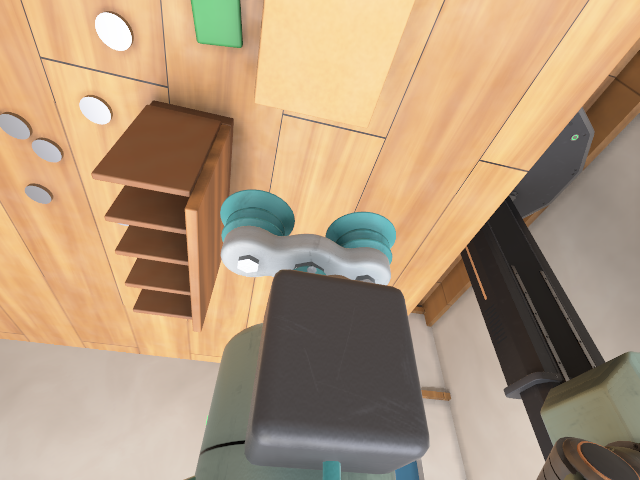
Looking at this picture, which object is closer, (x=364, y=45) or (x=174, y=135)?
(x=364, y=45)

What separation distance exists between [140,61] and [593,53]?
0.509 m

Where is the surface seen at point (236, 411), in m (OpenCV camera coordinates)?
(-0.020, 0.041, 0.081)

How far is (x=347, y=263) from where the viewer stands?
135mm

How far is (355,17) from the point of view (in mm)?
273

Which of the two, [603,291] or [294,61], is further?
[603,291]

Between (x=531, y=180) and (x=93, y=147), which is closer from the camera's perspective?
(x=93, y=147)

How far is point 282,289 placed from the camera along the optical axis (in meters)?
0.072

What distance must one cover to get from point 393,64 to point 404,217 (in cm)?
24.4

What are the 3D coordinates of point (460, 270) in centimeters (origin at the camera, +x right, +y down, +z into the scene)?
(75.6, 16.4, 181.9)

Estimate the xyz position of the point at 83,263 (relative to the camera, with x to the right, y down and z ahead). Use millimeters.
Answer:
(-461, 46, 660)

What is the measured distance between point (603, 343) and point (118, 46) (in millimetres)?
1407

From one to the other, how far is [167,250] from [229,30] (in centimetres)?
25.3

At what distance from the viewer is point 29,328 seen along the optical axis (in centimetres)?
85.4

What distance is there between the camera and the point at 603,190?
114.2 centimetres

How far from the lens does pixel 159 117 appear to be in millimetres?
391

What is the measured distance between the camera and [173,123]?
389mm

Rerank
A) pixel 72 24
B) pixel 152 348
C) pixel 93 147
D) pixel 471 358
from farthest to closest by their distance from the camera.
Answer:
1. pixel 471 358
2. pixel 152 348
3. pixel 93 147
4. pixel 72 24

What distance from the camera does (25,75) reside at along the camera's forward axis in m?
0.401

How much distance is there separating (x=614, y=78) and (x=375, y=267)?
1.503m

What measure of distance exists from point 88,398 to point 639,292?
8.164ft

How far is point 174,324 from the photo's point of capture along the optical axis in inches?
32.61

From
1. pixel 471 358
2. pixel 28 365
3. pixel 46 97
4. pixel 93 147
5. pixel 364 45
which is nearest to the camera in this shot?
pixel 364 45
